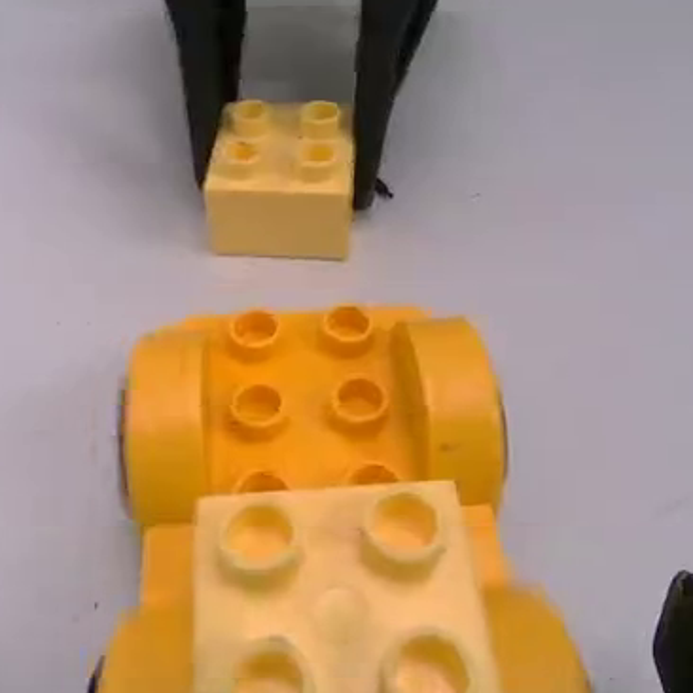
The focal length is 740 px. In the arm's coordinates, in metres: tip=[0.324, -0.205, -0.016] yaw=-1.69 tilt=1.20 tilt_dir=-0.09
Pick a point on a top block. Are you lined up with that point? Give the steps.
Top block: at (337, 610)
Where the gripper would land if lowered straight down: (296, 620)
Gap right in the picture ~ 0.005 m
Gap up in the picture ~ -0.004 m
Picture right, in the arm's axes = (cos(yaw), sin(yaw)) = (cos(-1.69), sin(-1.69)) = (-0.119, -0.993)
Picture up, in the arm's axes = (-sin(yaw), cos(yaw)) = (0.993, -0.119)
Move = gap right * picture right + gap up * picture up = 0.005 * (-0.119, -0.993) + (-0.004) * (0.993, -0.119) = (-0.005, -0.004) m
Target = tip + move = (0.324, -0.205) + (-0.005, -0.004) = (0.319, -0.209) m
Length of the move = sqrt((-0.005)**2 + (-0.004)**2) = 0.006 m
Lined up (within 0.02 m)? 0.006 < 0.02, so yes
